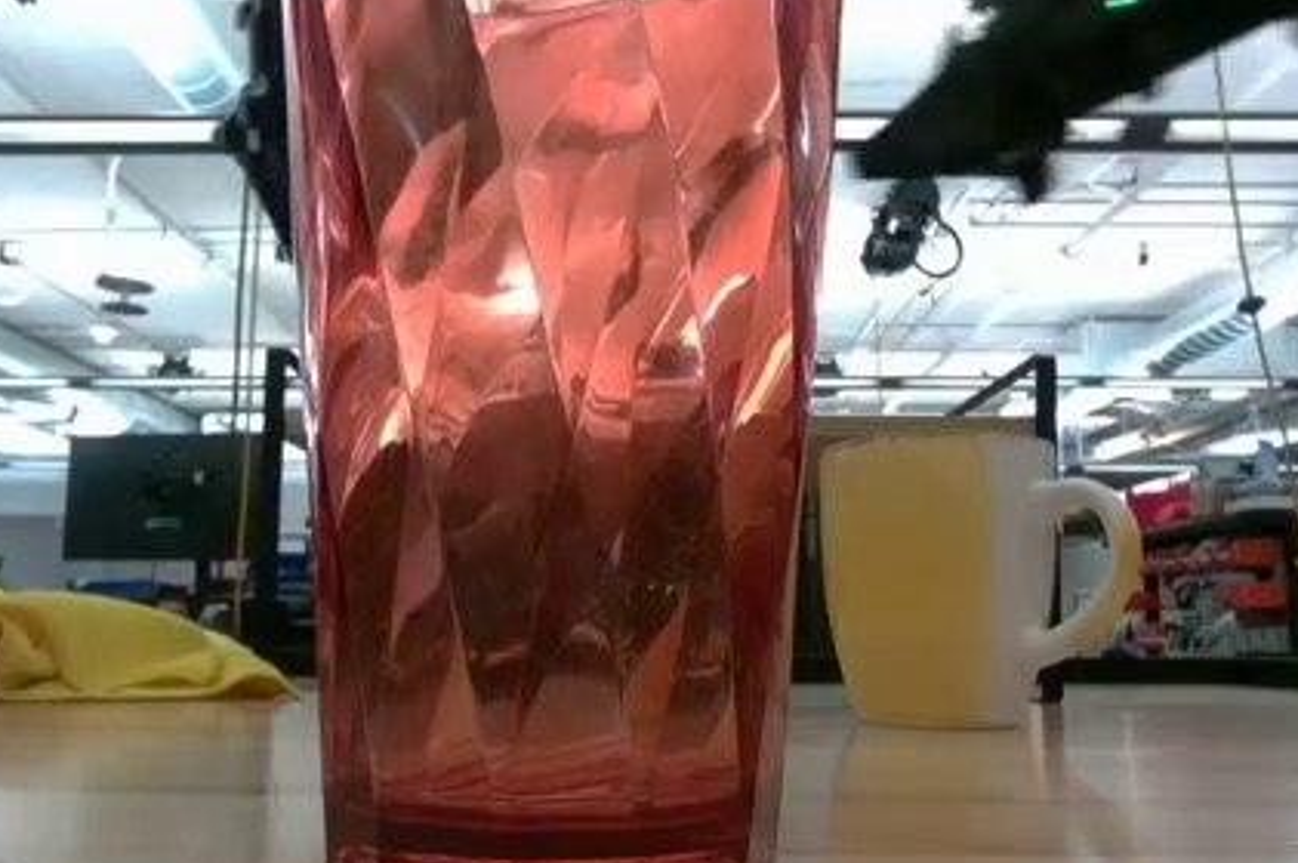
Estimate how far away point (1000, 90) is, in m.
0.47
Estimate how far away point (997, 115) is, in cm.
48.1
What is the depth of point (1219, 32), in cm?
45.8
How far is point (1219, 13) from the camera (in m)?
0.45
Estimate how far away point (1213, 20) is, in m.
0.45
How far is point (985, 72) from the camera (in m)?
0.47
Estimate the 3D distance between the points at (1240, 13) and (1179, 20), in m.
0.03
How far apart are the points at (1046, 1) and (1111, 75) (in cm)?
8.4
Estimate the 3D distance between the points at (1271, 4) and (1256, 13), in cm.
0.6
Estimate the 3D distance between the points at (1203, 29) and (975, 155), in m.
0.11
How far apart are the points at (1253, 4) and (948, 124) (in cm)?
13.5
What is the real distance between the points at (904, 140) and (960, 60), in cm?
4.4
